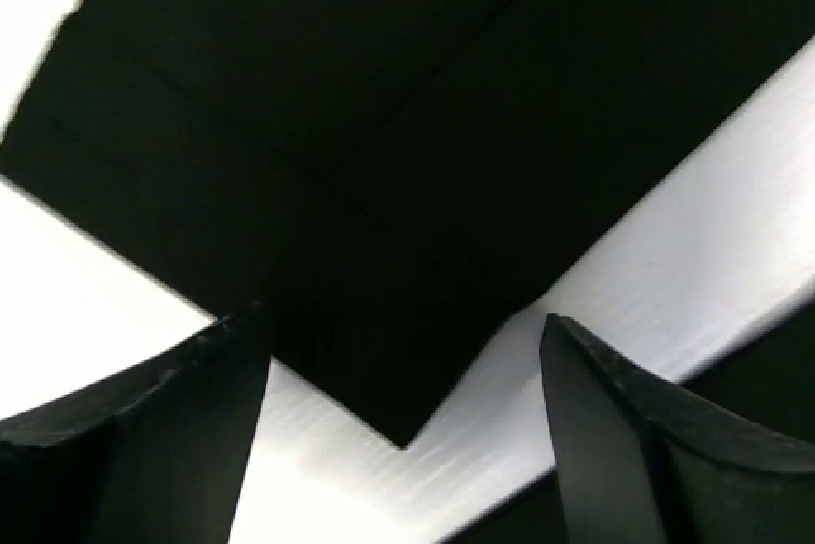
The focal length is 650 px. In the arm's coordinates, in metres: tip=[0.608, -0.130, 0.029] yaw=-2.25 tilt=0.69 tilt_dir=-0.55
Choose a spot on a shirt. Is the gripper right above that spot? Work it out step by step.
Shirt: pixel (399, 118)
Where the gripper would land: (407, 319)
Error right in the picture ≈ -0.001 m
Error up in the picture ≈ 0.047 m
Picture right, in the arm's axes = (cos(yaw), sin(yaw)) = (cos(-2.25), sin(-2.25)) = (-0.628, -0.778)
Picture up, in the arm's axes = (-sin(yaw), cos(yaw)) = (0.778, -0.628)
Move = error right × picture right + error up × picture up = -0.001 × (-0.628, -0.778) + 0.047 × (0.778, -0.628) = (0.037, -0.029) m
Goal = tip + move = (0.608, -0.130) + (0.037, -0.029) = (0.645, -0.159) m
Distance to move = √(0.037² + (-0.029)²) = 0.047 m
Lined up (within 0.02 m)? 0.047 ≥ 0.02, so no
